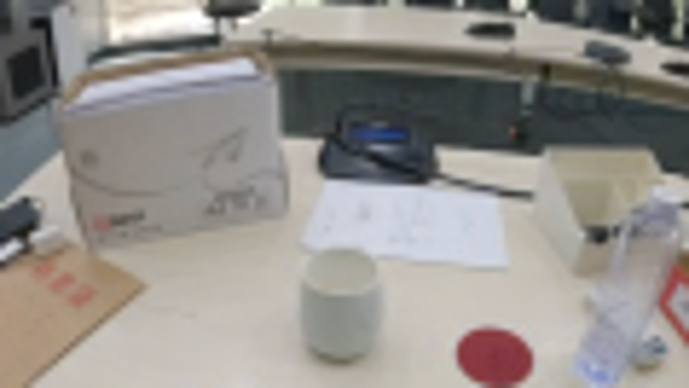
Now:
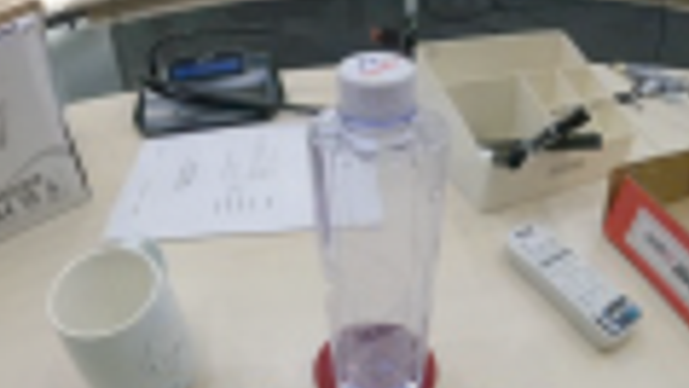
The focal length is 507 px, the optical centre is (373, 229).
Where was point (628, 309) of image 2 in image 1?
[659, 345]
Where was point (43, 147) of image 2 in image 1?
[262, 168]
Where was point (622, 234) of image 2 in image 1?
[665, 299]
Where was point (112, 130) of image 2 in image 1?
[302, 166]
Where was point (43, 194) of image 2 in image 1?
[252, 202]
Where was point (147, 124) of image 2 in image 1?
[329, 167]
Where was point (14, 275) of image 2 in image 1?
[223, 256]
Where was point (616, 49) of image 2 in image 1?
out of view
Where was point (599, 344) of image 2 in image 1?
[637, 363]
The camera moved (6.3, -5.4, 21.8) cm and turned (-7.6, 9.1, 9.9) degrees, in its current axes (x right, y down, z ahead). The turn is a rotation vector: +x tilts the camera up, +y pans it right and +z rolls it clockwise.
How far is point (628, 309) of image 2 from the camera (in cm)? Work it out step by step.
Same point in image 1: (659, 345)
Lens distortion: too large to triangulate
Depth by eye ~ 37.3 cm
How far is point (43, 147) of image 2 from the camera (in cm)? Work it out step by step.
Same point in image 1: (262, 168)
Lens distortion: too large to triangulate
Depth by eye ~ 45.2 cm
